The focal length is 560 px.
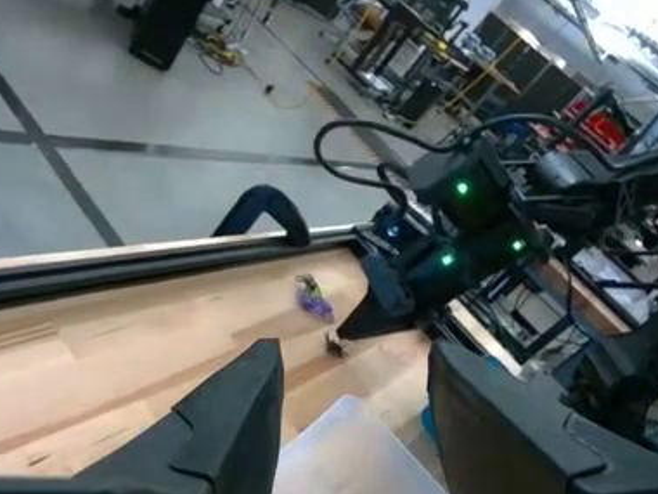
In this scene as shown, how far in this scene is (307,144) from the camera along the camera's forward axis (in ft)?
12.494

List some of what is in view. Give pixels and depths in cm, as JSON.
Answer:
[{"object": "black rail", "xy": [101, 267], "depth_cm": 43.5}]

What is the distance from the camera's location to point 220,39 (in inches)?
158.27

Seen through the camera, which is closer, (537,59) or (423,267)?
(423,267)

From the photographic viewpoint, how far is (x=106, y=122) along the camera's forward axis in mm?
2423

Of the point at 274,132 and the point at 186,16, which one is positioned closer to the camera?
the point at 186,16

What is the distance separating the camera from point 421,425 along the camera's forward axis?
1.888ft

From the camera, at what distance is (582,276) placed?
168.4 cm

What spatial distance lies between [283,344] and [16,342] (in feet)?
0.793

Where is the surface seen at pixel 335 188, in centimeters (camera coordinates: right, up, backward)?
(3.2, 36.5, -353.9)

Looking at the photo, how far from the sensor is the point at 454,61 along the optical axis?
5.324m

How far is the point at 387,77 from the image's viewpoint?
18.828ft

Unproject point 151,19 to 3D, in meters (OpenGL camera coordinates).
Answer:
(-0.989, 1.257, -3.123)

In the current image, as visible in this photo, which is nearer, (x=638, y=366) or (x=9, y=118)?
(x=638, y=366)

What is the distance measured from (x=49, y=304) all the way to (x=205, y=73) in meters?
3.497

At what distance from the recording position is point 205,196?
2.481 m

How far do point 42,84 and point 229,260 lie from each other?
2.190 m

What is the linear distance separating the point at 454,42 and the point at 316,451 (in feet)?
17.869
